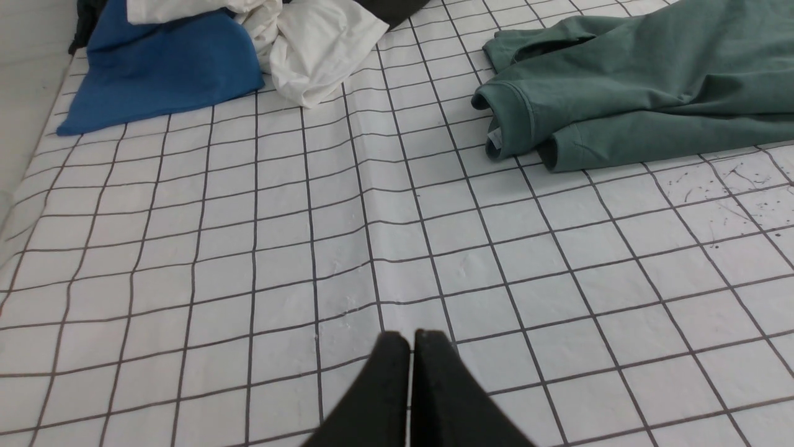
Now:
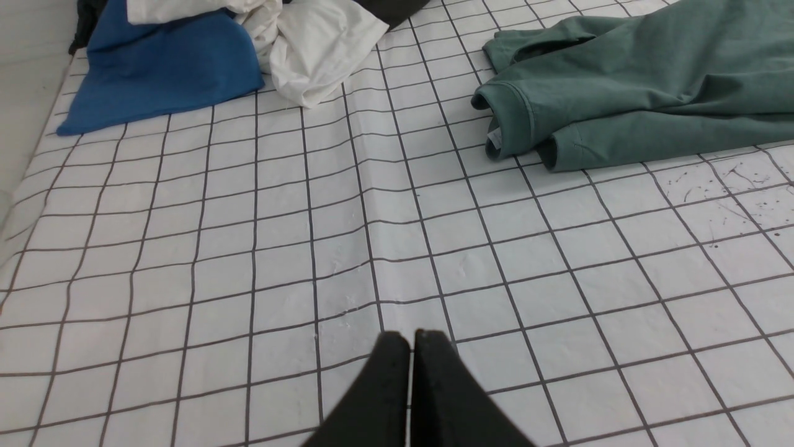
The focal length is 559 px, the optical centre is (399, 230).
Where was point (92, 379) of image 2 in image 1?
[92, 379]
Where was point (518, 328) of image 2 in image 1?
[519, 328]
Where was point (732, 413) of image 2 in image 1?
[733, 414]
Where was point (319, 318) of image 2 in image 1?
[319, 318]
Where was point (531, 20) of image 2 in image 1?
[531, 19]
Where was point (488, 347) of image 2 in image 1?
[489, 348]
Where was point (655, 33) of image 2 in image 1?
[655, 33]
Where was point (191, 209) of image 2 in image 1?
[191, 209]
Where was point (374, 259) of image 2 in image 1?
[375, 260]
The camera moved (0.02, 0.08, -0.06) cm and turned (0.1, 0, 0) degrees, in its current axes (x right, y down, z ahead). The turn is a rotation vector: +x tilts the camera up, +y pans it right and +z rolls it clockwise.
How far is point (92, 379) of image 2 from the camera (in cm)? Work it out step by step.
In image 1: (92, 379)
Lens distortion: small
With the camera's turn undone = (92, 379) rotated by (-0.1, 0, 0) degrees = (92, 380)
Shift in y = 380 - 379 = 1 px, too small to triangulate
Depth by eye: about 39.5 cm
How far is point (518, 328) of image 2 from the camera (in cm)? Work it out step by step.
In image 1: (519, 328)
Lens distortion: small
With the camera's turn undone = (519, 328) rotated by (-0.1, 0, 0) degrees = (519, 329)
Shift in x = 519 - 518 = 1 px, too small to triangulate
Depth by eye: about 38.0 cm
